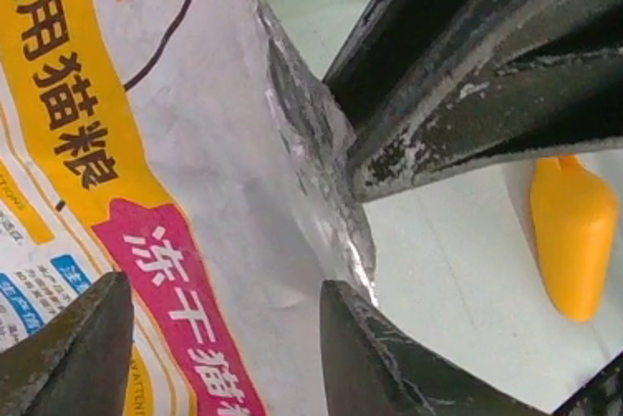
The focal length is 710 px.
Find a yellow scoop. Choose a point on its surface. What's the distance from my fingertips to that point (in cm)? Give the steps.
Where the fingertips would meet: at (218, 292), depth ≈ 14.9 cm
Yellow scoop: at (574, 198), depth ≈ 50.7 cm
Forward = object depth - fingertip depth = 50.7 - 14.9 = 35.8 cm
Right of the fingertips ≈ 24.8 cm
Down from the fingertips ≈ -2.4 cm
Distance = sqrt(forward^2 + right^2 + down^2) = sqrt(35.8^2 + 24.8^2 + (-2.4)^2) = 43.6 cm
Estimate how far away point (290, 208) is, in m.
0.148
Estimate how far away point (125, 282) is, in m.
0.143
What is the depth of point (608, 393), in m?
0.553
